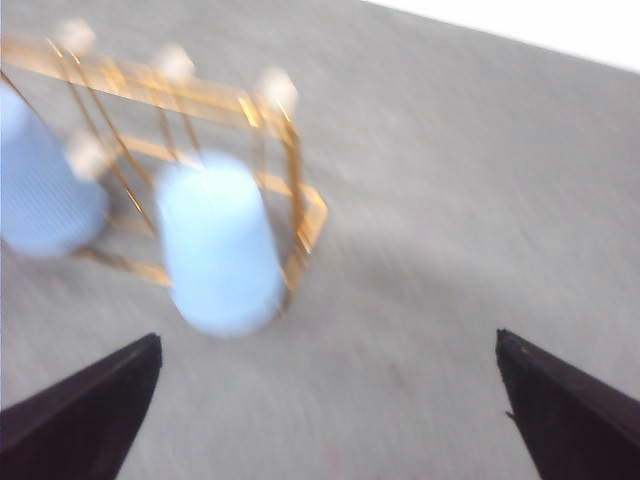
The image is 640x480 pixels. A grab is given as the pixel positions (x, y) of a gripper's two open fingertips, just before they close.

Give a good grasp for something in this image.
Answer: [[197, 148], [204, 113]]

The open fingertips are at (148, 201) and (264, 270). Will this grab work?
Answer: Yes

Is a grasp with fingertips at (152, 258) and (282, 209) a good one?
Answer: Yes

